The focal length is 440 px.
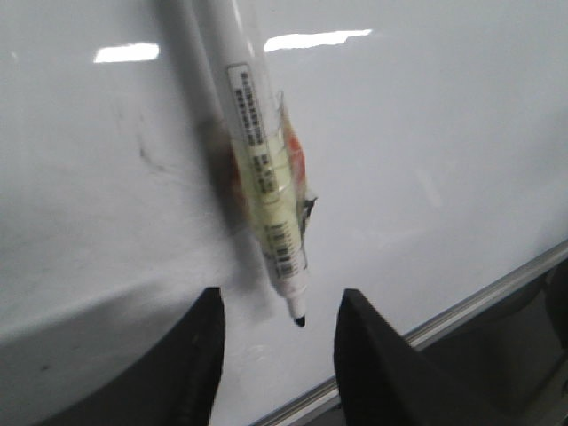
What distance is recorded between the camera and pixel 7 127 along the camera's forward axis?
105 millimetres

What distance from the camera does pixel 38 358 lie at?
13.4 centimetres

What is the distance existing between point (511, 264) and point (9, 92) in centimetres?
33.2

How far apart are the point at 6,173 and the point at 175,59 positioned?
0.05 metres

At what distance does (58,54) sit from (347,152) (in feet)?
0.35

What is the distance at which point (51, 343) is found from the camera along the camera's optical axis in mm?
135

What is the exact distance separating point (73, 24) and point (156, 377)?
83 millimetres

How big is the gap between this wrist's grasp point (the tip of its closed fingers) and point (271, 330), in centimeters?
8.3

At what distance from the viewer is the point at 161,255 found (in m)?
0.14

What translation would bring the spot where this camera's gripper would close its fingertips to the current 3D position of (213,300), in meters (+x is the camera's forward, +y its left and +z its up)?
(-0.011, 0.017, 0.008)

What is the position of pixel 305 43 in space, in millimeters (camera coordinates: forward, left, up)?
(142, -7, 49)

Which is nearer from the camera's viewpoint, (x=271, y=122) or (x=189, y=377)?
(x=189, y=377)

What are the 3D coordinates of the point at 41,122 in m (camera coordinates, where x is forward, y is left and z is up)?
(0.109, 0.060, 0.018)

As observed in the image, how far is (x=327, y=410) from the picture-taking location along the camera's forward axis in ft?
0.78

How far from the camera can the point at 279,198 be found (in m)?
0.12

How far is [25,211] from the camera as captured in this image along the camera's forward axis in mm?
115

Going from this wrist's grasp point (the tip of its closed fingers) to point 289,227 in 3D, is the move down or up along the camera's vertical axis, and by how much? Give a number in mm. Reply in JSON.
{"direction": "up", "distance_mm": 23}

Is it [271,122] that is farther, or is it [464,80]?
[464,80]

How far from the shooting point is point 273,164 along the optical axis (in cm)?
11.9

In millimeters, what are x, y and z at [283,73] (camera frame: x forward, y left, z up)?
(142, 0, 40)

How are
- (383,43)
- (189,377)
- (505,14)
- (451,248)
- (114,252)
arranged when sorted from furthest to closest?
1. (451,248)
2. (505,14)
3. (383,43)
4. (114,252)
5. (189,377)

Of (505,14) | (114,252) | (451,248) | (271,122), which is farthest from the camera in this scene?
(451,248)

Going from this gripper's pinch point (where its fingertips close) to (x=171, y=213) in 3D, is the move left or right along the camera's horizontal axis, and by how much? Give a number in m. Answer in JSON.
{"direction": "left", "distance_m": 0.036}

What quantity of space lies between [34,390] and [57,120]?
86mm

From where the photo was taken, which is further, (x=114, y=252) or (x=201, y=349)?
(x=114, y=252)

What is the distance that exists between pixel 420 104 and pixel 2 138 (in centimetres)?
15.1

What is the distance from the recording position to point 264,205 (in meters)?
0.12
